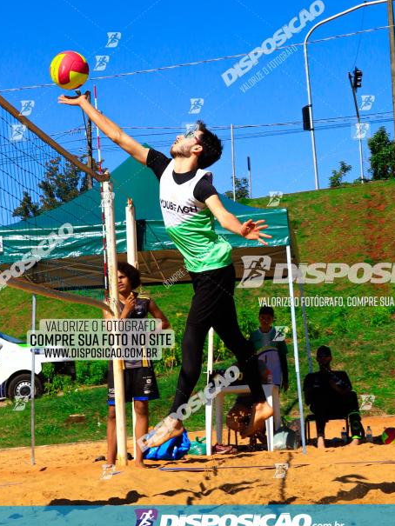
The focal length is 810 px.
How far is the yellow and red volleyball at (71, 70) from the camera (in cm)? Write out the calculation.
Edge pixels: (69, 50), (69, 90)
True span ≈ 29.4 cm
Apparent span = 90 − 50 = 40 px
Depth = focal length × true span / apparent span = 810 × 29.4 / 40 = 595.4 cm
